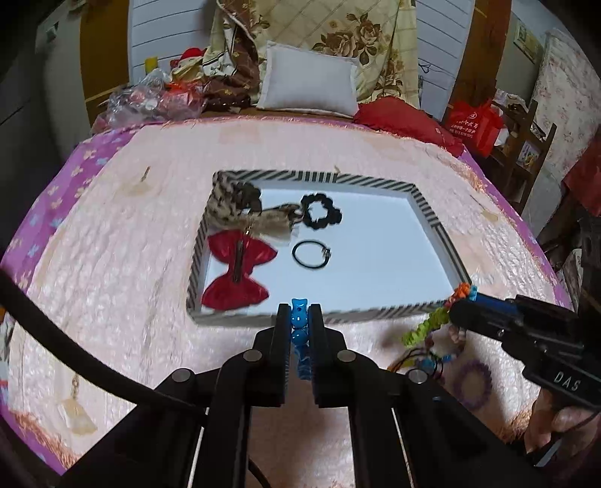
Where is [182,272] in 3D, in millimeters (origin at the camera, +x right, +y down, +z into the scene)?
(-138, 24, 245)

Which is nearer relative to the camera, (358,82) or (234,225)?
(234,225)

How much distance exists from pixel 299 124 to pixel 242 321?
552mm

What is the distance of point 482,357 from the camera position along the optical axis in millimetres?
208

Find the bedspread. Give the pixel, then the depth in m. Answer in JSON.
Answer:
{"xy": [132, 300], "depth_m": 0.210}

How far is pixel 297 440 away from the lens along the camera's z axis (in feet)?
0.495

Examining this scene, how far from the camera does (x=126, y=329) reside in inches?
7.39

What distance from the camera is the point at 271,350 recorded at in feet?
0.278

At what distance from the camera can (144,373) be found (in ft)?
0.538

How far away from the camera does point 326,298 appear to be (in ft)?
0.809

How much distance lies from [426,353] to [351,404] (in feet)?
0.654

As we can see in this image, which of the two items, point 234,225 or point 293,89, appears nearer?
point 234,225

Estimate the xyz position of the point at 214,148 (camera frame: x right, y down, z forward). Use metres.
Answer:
(-0.185, -0.222, 0.437)

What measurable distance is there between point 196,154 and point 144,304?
0.339 metres

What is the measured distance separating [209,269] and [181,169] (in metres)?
0.251

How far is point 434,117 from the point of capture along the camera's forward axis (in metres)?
1.045

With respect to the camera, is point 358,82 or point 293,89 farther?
point 358,82

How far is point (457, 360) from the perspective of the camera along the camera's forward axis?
0.679 feet
